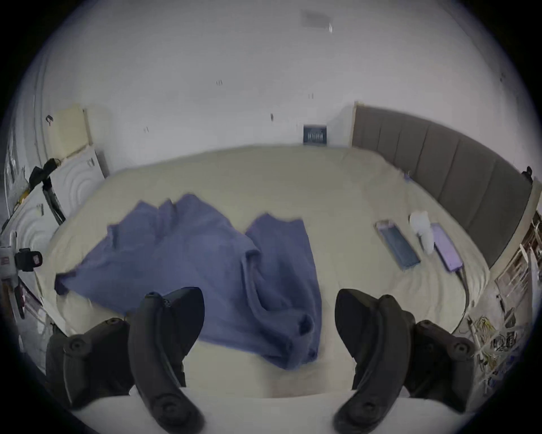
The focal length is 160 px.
distance camera point (346,143)
108.0 cm
Please tell me the depth of point (352,149) as seen from the camera.
84.4 cm
Compared with point (391,185), is point (368,253) closer to the camera?
Yes
Tell which is farther away: point (334,151) or point (385,268).
Point (334,151)
What's the z-distance of point (204,236) from the camera?
32.6 cm
